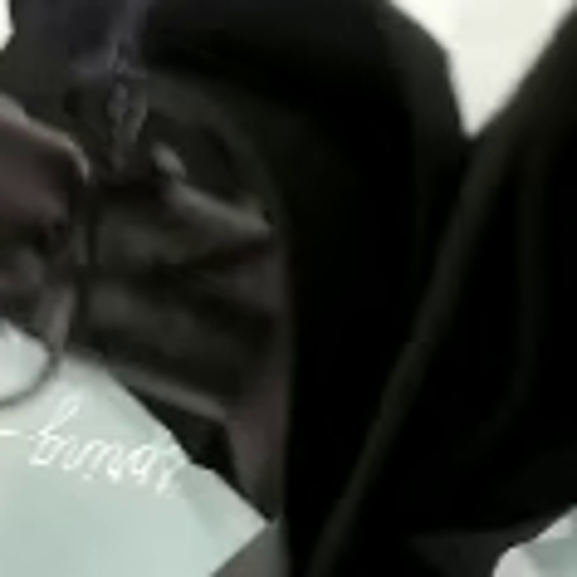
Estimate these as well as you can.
distance camera the surface at [506, 41]
(in cm)
44.7 centimetres

How far does the surface at [36, 554] lie from the point of view of this shot? (in cm)
55.2 centimetres

What's the range from the camera to the surface at [212, 559]? (in cm)
49.2 centimetres

Measure how far the surface at [36, 554] and the surface at [506, 41] are from each other. (in cm)
32.9 centimetres

How far does the surface at [26, 569] lie from the point of view of this shot? (in cm)
55.4 centimetres

From the camera, how far is the surface at [110, 462]? (in cm)
53.4 centimetres

